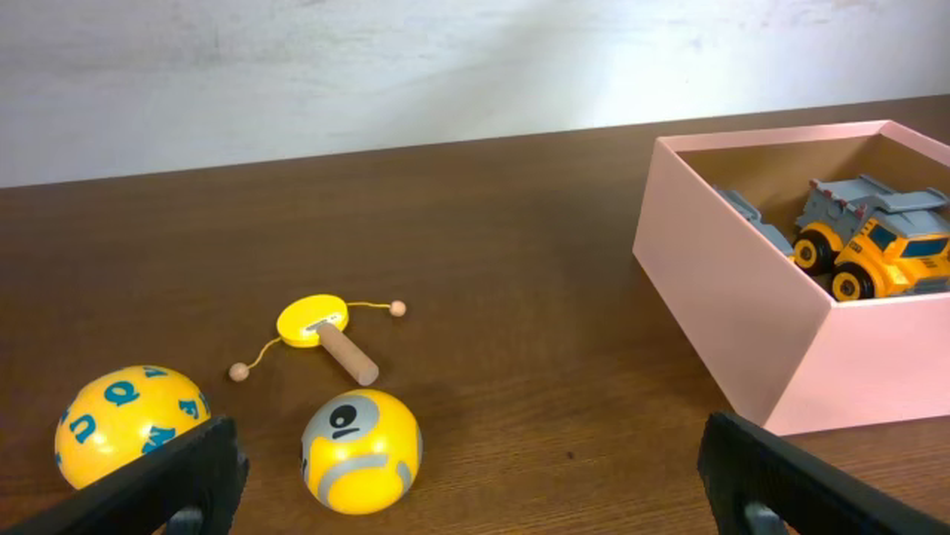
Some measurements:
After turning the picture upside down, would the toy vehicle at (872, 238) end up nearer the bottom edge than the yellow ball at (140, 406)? yes
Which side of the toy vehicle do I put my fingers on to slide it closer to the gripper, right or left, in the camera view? right
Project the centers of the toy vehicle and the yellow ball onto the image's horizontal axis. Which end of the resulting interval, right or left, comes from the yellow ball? left
